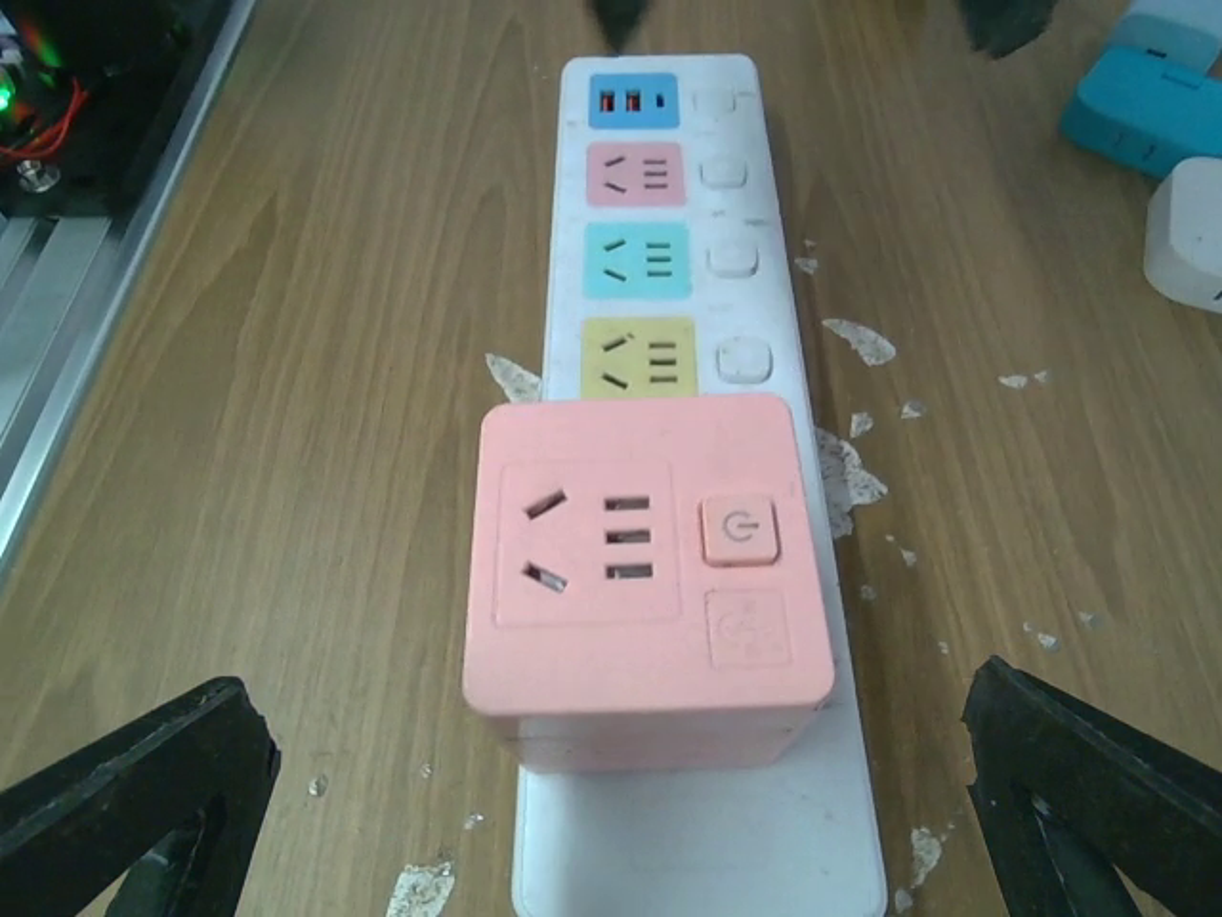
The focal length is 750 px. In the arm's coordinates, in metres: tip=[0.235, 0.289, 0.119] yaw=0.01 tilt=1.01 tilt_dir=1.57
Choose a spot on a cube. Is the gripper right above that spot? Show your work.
Cube: pixel (640, 554)
Where the gripper would land: (613, 799)
Gap right in the image ≈ 0.004 m
Gap up in the image ≈ 0.031 m
Image right, in the arm's axes = (cos(yaw), sin(yaw)) = (cos(0.01), sin(0.01)) = (1.000, 0.010)
Image up, in the arm's axes = (-sin(yaw), cos(yaw)) = (-0.010, 1.000)
Move = gap right * image right + gap up * image up = 0.004 * (1.000, 0.010) + 0.031 * (-0.010, 1.000) = (0.004, 0.031) m
New position = tip + move = (0.235, 0.289) + (0.004, 0.031) = (0.239, 0.320) m
Length of the move = sqrt(0.004^2 + 0.031^2) = 0.031 m
Lined up (within 0.02 m)? 0.031 >= 0.02, so no
